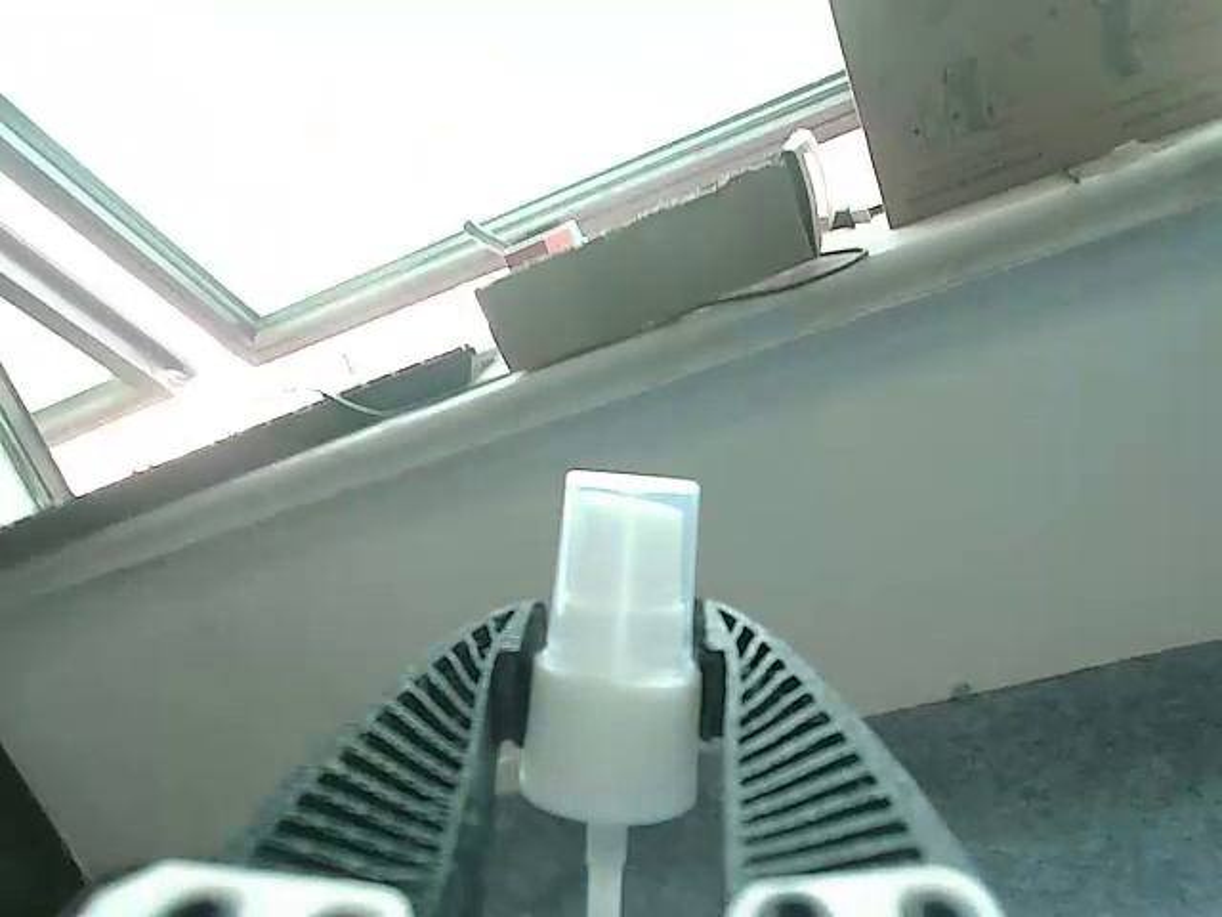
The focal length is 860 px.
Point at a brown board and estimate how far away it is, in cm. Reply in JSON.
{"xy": [1032, 86], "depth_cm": 40.4}
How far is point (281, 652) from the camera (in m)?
0.598
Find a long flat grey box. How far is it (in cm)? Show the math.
Location: (650, 258)
Opposite edges: (493, 337), (808, 204)
Size in the image = sqrt((808 - 493)^2 + (337 - 204)^2) = 342 px
Actual size ≈ 17.3 cm
Distance = focal length * actual size / size in the image = 860 * 17.3 / 342 = 43.5 cm
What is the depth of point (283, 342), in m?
0.971
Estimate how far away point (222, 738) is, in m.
0.637
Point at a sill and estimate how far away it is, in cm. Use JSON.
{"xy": [993, 234], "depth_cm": 39.3}
